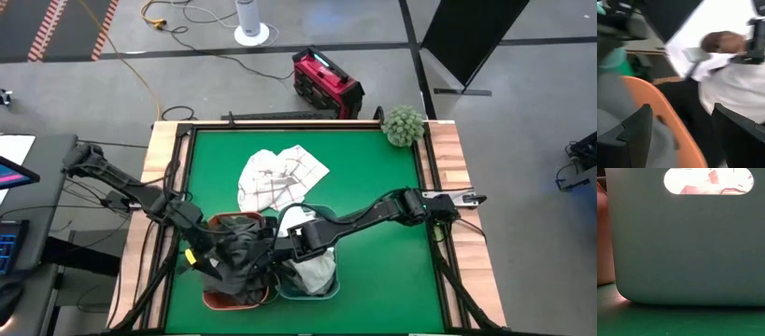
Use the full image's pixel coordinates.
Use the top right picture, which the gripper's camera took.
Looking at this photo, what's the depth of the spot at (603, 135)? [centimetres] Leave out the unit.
6.0

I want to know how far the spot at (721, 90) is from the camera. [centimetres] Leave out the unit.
82.5

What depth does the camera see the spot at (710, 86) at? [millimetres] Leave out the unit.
857

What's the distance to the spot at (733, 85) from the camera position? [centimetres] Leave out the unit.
78.8

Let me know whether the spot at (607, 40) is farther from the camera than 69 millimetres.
Yes

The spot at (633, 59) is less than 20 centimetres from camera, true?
No

